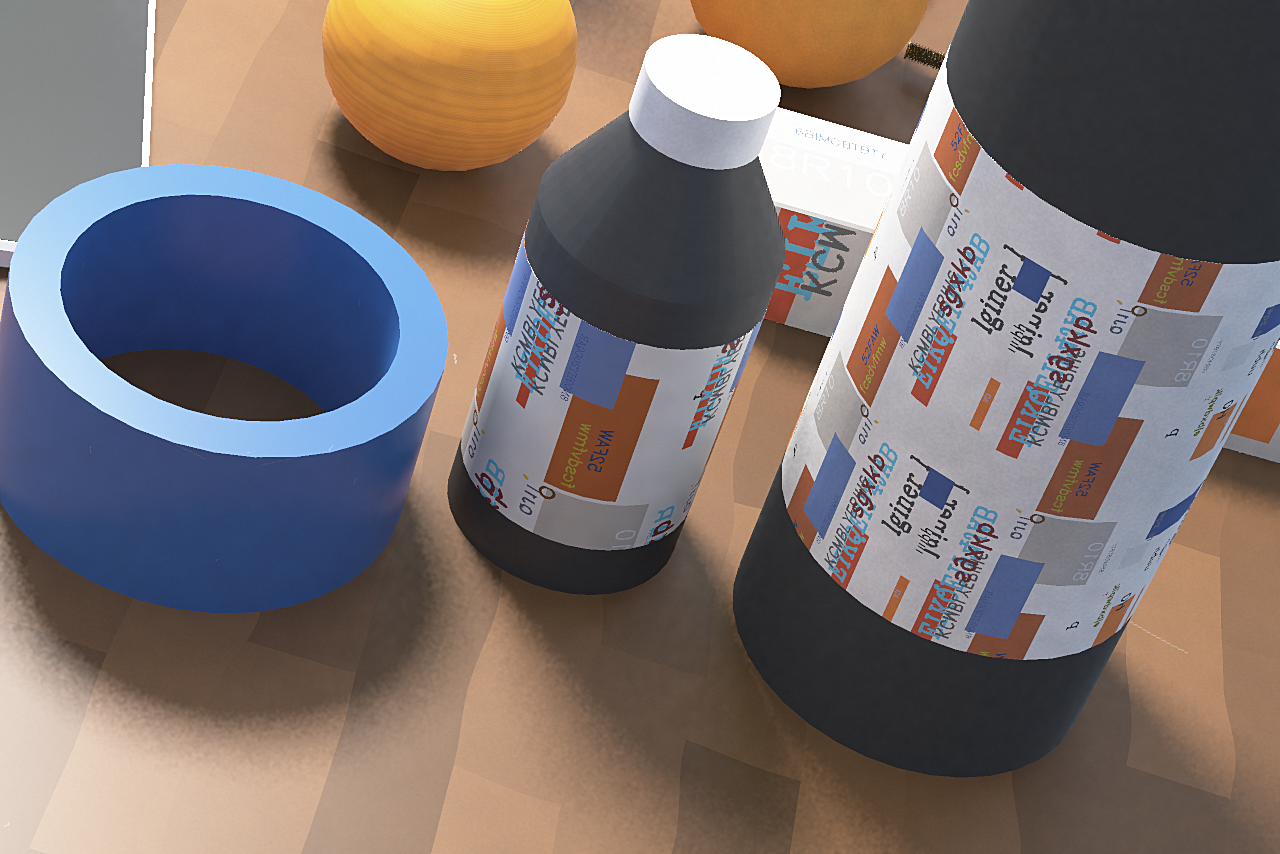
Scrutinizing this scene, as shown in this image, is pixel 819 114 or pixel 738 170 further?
pixel 819 114

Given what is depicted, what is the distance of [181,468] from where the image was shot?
0.64 m

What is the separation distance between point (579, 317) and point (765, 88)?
0.208ft

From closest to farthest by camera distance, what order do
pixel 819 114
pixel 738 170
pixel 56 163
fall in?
1. pixel 738 170
2. pixel 56 163
3. pixel 819 114

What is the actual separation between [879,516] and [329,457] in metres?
0.12

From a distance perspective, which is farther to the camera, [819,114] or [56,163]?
[819,114]

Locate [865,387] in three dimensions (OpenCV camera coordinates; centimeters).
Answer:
(4.8, -0.8, 64.9)

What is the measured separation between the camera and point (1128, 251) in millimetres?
593

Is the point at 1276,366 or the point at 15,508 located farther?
the point at 1276,366

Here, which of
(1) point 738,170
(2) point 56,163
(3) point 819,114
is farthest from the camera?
(3) point 819,114

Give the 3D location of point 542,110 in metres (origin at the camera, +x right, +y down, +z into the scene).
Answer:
(-0.025, -0.082, 0.787)

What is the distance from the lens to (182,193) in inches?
27.44

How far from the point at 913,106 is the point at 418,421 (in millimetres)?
276

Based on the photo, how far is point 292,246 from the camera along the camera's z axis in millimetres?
708

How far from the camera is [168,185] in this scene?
69.8cm

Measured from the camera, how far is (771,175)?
78.3 cm

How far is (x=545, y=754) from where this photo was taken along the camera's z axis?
665 mm

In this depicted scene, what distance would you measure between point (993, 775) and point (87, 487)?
0.22 meters

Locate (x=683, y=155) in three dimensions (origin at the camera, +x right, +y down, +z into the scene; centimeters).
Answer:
(0.9, -5.7, 63.8)

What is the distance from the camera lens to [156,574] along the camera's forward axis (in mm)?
661

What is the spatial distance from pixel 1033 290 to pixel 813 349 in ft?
0.64

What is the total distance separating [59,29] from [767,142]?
7.42 inches

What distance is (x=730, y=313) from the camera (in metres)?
0.66
